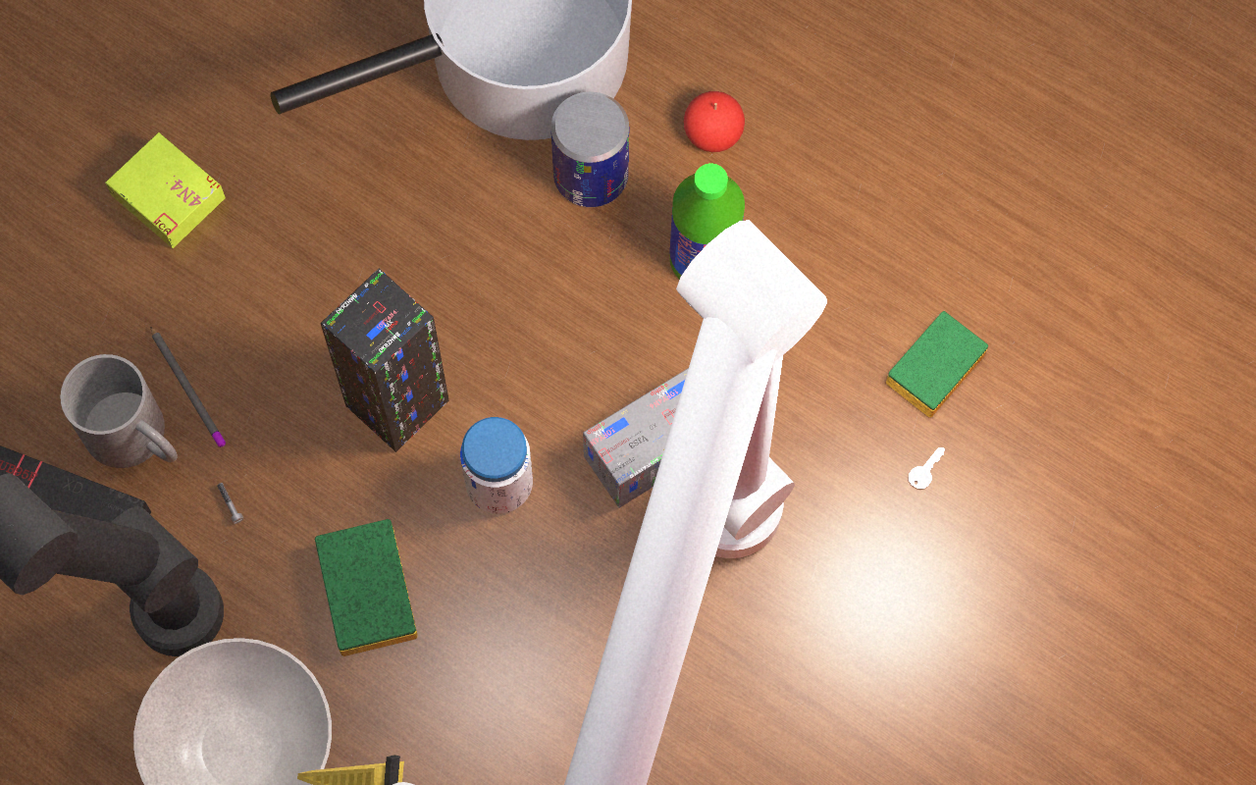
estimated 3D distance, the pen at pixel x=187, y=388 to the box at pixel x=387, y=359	0.30m
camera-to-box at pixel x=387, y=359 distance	2.05m
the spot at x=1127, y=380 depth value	2.28m
